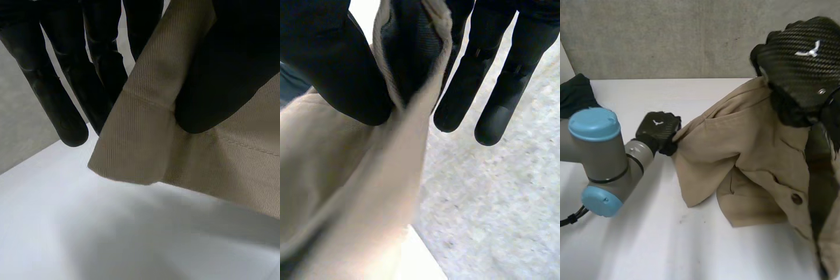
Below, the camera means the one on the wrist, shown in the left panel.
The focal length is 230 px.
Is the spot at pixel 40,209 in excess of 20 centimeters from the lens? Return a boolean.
true
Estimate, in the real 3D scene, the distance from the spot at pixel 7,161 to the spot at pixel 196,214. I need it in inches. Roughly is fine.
Somewhere around 19 inches.
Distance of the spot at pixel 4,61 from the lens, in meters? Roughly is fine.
The camera is 0.50 meters from the spot at pixel 4,61.
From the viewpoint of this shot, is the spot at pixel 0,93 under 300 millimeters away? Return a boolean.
false
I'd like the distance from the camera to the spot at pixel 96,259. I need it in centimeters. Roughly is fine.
21 centimeters or so.
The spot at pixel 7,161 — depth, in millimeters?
Looks like 524 millimeters.
